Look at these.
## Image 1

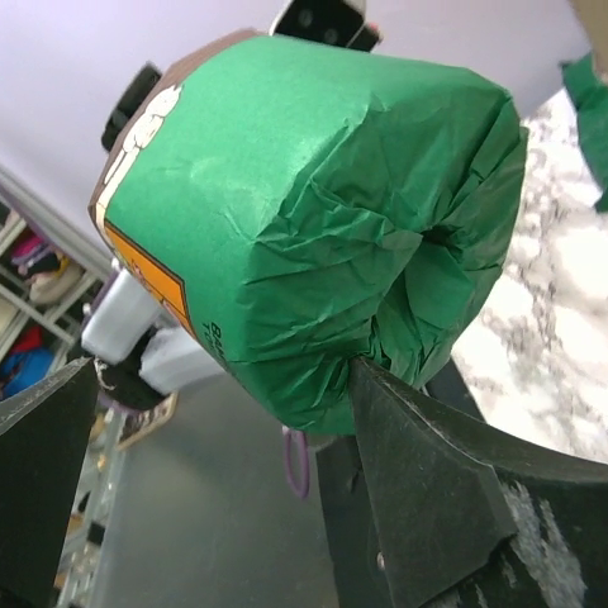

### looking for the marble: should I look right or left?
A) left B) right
B

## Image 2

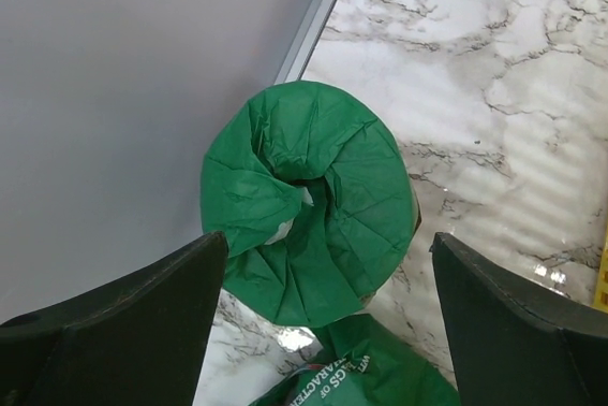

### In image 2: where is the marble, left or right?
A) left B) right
B

